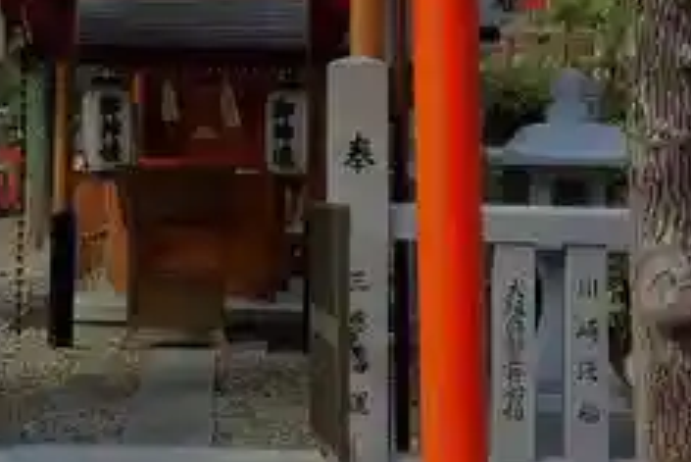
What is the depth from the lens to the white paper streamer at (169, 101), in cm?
1204.7
